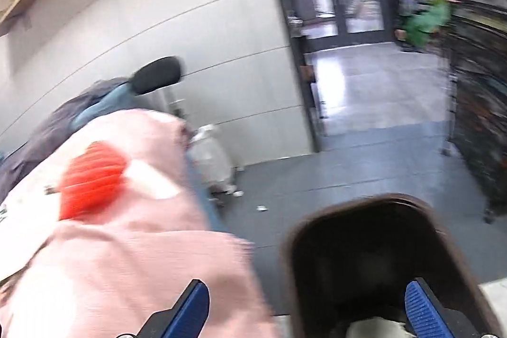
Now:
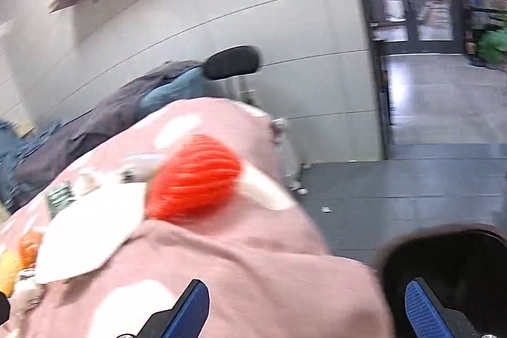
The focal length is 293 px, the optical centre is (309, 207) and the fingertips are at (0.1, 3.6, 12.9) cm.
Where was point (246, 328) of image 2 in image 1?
[118, 297]
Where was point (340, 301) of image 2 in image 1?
[201, 267]
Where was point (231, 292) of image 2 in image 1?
[106, 267]
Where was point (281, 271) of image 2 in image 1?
[147, 245]
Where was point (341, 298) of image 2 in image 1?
[201, 265]
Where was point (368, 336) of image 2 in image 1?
[236, 302]
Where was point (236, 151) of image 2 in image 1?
[129, 152]
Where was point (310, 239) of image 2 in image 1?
[187, 219]
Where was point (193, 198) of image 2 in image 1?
[86, 195]
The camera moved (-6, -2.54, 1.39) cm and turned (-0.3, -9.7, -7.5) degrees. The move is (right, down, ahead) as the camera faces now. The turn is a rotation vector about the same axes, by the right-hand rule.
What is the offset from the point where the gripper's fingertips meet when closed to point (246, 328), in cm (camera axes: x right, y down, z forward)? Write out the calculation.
Same point in image 1: (118, 297)
Lens distortion: too large to triangulate
Depth ≈ 14.0 cm
Right of the camera ≈ -3.3 cm
Down from the camera ≈ 6.3 cm
From the fingertips = (right, down, depth) - fingertips = (-3.3, 6.3, 14.0) - (0.1, 3.6, 12.9) = (-3.4, 2.7, 1.1) cm
If I closed now, would that point be between the fingertips? no
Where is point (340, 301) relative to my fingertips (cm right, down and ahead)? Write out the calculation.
Same point in image 1: (201, 267)
Lens distortion: too large to triangulate
Depth ≈ 16.3 cm
Right of the camera ≈ 1.8 cm
Down from the camera ≈ 5.4 cm
From the fingertips = (right, down, depth) - fingertips = (1.8, 5.4, 16.3) - (0.1, 3.6, 12.9) = (1.7, 1.8, 3.4) cm
If I closed now, would that point be between the fingertips? no
